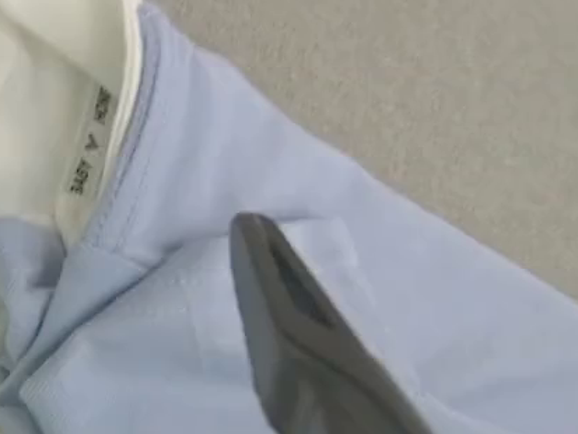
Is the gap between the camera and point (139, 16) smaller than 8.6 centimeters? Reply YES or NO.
NO
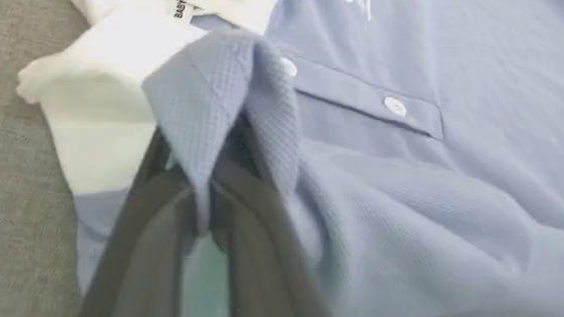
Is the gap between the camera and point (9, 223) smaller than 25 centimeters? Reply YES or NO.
YES
